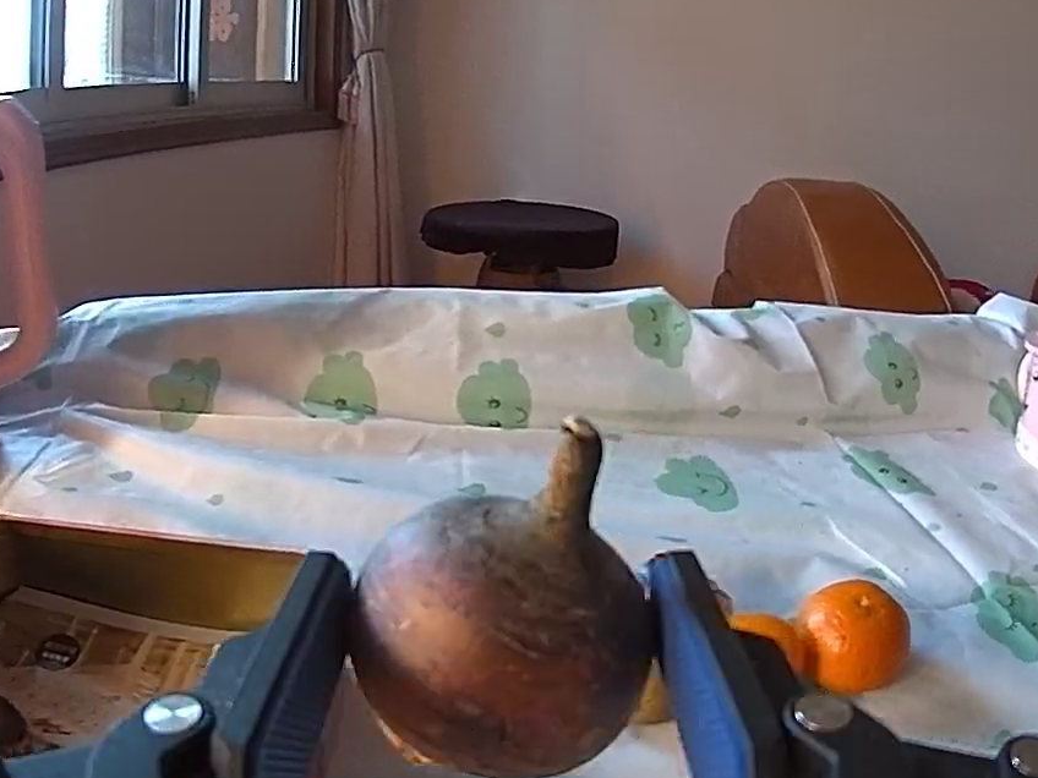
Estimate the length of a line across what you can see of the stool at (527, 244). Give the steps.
Real span ≈ 57.1 cm
Edge pixels: (421, 240), (616, 248)
Span in pixels = √((616 - 421)² + (248 - 240)²) = 195 px
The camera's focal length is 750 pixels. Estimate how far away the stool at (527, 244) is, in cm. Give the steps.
Distance from the camera = focal length × real span / span in pixels = 750 × 57.1 / 195 = 219.6 cm
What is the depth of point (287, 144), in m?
2.05
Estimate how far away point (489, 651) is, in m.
0.10
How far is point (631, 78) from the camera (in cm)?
238.5
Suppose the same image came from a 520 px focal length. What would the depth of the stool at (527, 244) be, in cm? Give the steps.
Distance from the camera = focal length × real span / span in pixels = 520 × 57.1 / 195 = 152.3 cm
